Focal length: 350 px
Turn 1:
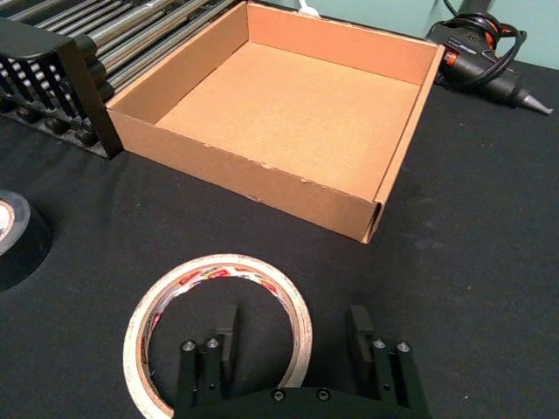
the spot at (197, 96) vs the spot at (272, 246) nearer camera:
spot at (272, 246)
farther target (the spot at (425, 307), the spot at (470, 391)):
spot at (425, 307)
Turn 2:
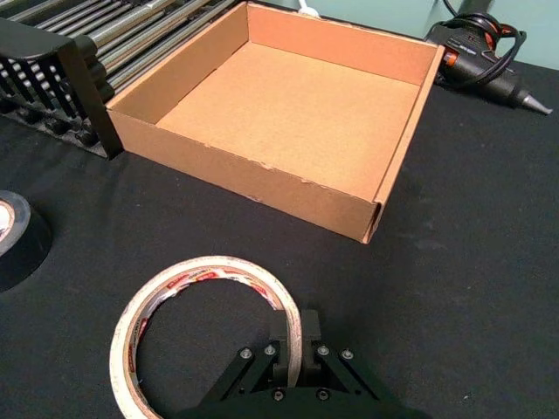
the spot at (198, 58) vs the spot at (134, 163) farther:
spot at (198, 58)
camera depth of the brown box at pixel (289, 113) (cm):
30
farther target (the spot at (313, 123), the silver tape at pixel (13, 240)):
spot at (313, 123)
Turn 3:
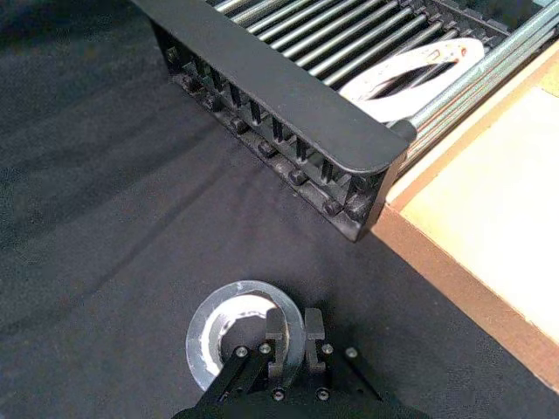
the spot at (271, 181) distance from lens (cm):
24
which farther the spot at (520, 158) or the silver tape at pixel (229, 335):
spot at (520, 158)
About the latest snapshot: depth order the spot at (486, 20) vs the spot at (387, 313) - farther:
spot at (486, 20)
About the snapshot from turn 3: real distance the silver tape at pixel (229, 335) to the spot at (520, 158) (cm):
23
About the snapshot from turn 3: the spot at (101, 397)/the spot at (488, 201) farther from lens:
spot at (488, 201)
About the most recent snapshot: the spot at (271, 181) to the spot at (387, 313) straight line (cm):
12
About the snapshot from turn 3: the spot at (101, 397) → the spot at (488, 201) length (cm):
26
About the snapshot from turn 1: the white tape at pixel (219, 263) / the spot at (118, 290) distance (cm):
6
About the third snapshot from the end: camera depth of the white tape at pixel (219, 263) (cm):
20
